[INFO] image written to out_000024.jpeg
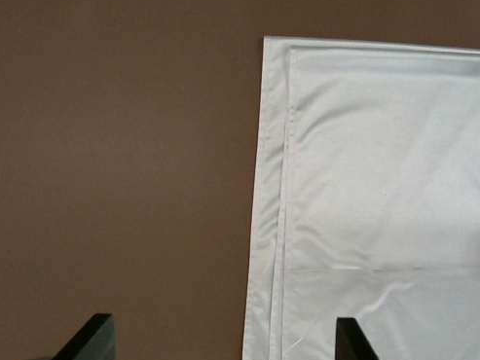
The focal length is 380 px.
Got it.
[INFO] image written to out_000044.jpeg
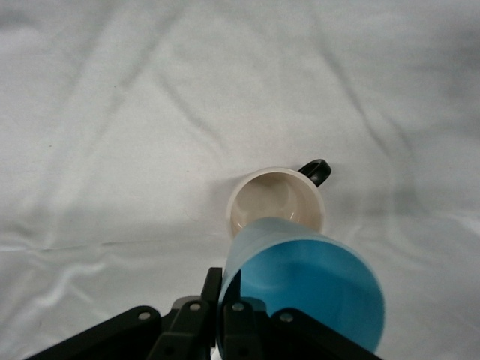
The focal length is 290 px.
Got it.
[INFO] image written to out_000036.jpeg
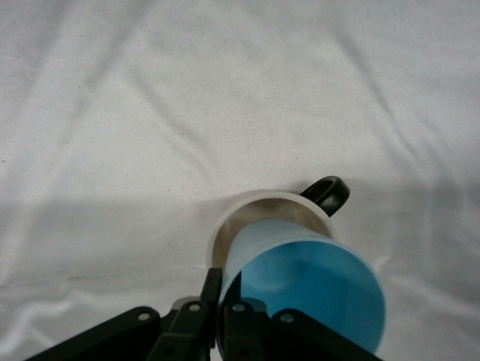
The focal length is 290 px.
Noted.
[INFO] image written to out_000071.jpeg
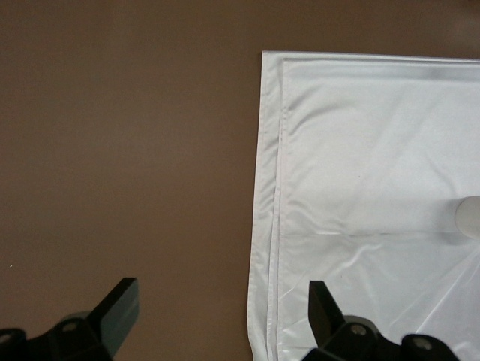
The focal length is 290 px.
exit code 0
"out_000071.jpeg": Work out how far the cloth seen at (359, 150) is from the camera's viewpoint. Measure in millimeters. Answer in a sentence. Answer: Seen from the camera, the cloth seen at (359, 150) lies at a depth of 594 millimeters.
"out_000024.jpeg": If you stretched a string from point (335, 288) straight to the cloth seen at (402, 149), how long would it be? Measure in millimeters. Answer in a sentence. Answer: The 3D distance between point (335, 288) and the cloth seen at (402, 149) comes to 251 millimeters.
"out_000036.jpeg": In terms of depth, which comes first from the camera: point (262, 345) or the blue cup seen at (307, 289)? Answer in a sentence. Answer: In the depth comparison of point (262, 345) and the blue cup seen at (307, 289), the closer one is point (262, 345).
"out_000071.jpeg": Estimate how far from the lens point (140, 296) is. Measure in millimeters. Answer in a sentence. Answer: The distance between the lens and point (140, 296) is 619 millimeters.
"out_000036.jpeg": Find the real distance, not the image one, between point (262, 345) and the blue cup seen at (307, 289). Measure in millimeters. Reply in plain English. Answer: Straight-line distance, point (262, 345) to the blue cup seen at (307, 289): 116 millimeters.
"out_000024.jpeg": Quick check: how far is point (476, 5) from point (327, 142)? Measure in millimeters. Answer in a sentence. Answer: In the real scene, point (476, 5) and point (327, 142) are separated by 330 millimeters, point to point.
